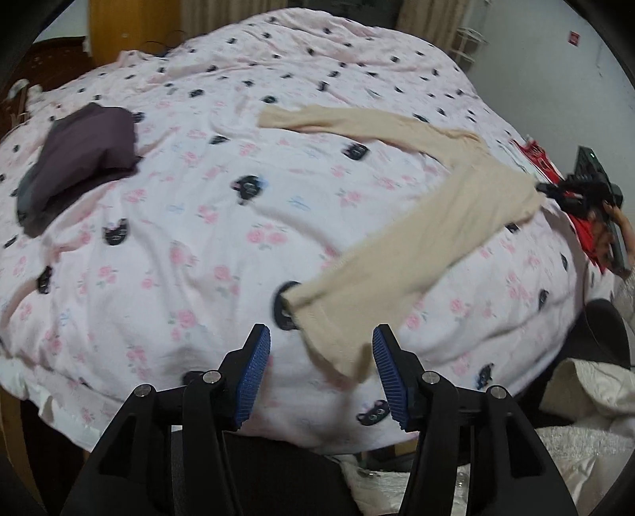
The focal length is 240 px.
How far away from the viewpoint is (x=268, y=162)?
229mm

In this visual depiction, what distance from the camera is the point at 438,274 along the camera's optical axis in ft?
0.562

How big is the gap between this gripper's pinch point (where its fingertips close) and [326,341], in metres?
0.020

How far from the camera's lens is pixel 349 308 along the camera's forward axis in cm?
15.6

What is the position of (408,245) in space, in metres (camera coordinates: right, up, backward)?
(0.070, 0.017, -0.179)

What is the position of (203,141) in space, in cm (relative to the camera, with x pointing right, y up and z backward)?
(-14.2, 15.6, -24.7)

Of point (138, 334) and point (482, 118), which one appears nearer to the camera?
point (138, 334)

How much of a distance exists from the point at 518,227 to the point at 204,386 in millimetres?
341

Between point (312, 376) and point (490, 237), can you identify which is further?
point (490, 237)

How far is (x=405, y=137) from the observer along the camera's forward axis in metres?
0.292

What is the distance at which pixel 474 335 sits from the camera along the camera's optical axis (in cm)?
16.9

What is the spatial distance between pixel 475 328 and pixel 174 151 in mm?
367

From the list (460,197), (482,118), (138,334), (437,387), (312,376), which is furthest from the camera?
(482,118)

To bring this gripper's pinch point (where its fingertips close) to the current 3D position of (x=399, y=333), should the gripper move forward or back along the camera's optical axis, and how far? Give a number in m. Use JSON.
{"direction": "forward", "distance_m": 0.026}

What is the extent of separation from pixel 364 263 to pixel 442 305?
6.9cm

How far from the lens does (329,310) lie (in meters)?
0.155

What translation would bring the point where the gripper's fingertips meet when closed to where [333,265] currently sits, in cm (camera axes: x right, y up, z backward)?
(1.1, 3.7, -3.6)

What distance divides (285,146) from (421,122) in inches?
10.87

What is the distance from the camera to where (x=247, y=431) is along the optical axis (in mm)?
145

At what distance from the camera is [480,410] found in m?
0.058

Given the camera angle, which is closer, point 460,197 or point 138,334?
point 138,334

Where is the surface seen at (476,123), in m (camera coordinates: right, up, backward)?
(0.413, 0.380, -0.456)

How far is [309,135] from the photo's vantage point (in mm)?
273

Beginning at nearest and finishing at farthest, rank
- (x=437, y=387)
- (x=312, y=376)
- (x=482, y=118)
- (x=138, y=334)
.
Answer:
(x=437, y=387) → (x=138, y=334) → (x=312, y=376) → (x=482, y=118)

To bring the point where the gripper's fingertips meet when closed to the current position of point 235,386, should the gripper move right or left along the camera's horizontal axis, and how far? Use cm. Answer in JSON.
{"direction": "left", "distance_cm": 2.8}

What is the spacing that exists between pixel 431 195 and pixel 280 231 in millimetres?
155

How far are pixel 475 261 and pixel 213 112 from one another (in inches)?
15.67
